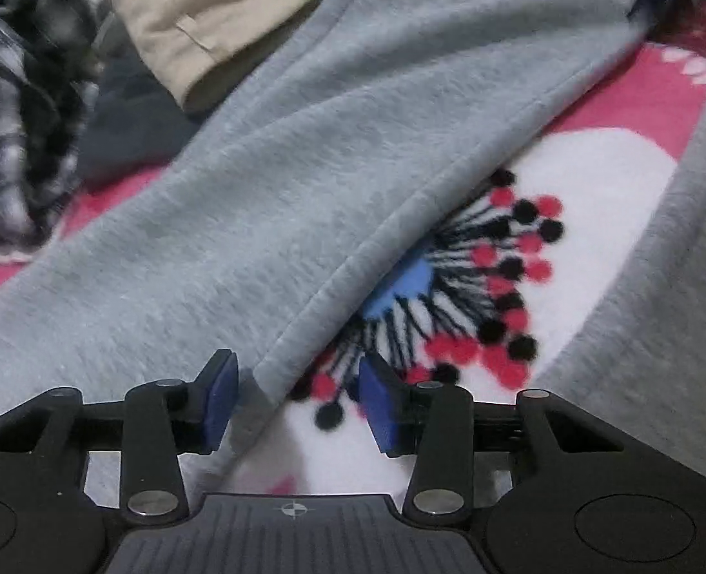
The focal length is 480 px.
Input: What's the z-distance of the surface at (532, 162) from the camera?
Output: 6.8 in
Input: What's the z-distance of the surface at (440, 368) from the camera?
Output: 5.7 in
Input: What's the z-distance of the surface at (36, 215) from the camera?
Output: 10.4 in
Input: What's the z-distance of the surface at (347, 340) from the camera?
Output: 6.1 in
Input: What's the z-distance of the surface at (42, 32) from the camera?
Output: 10.2 in
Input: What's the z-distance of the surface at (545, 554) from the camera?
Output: 2.0 in
